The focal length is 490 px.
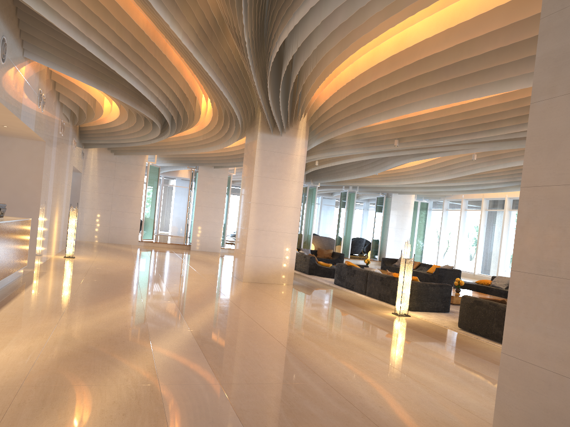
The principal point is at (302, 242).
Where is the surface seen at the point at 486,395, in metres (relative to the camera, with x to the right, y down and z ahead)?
(1.76, 1.46, 4.71)

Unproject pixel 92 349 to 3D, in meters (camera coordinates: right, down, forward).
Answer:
(-2.05, 1.06, 4.83)

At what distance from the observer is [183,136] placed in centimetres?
1589

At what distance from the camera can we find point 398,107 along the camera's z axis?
8.58 meters

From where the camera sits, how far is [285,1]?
527 cm

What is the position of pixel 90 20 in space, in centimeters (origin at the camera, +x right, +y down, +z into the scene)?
(-265, -277, 618)

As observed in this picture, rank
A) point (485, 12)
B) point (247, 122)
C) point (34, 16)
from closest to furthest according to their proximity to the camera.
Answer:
1. point (485, 12)
2. point (34, 16)
3. point (247, 122)

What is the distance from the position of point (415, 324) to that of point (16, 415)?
246 inches

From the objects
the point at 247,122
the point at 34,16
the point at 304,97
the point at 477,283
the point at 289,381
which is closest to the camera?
the point at 289,381

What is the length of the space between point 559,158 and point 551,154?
0.08 m

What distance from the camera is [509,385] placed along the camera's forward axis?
3.62 metres

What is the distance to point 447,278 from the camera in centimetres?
1597

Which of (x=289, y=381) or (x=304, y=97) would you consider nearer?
(x=289, y=381)

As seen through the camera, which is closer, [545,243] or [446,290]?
[545,243]

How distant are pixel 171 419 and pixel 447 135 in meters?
8.45

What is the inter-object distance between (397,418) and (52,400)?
8.39ft

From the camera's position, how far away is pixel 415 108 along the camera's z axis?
26.7 feet

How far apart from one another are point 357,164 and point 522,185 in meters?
14.0

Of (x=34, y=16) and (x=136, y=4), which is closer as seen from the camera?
(x=136, y=4)

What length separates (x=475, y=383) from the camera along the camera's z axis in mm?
5070

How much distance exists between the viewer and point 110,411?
3410mm

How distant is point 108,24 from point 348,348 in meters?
5.15

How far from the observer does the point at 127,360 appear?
15.1 feet
